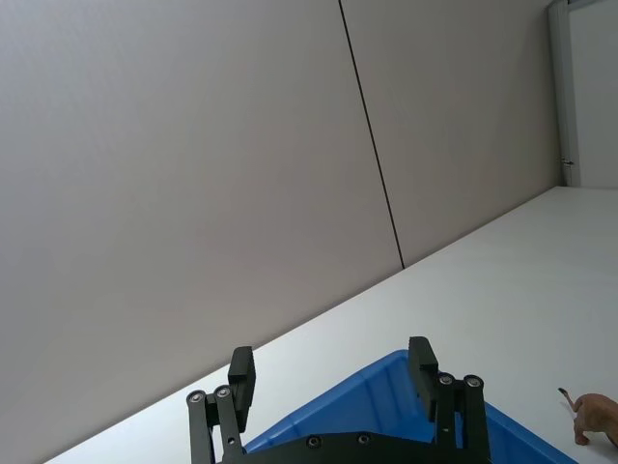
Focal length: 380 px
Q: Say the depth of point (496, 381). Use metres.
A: 0.38
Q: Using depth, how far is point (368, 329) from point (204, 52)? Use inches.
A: 17
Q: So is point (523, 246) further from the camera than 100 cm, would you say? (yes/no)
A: No
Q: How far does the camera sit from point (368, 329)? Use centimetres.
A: 53
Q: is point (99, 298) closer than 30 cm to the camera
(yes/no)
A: No
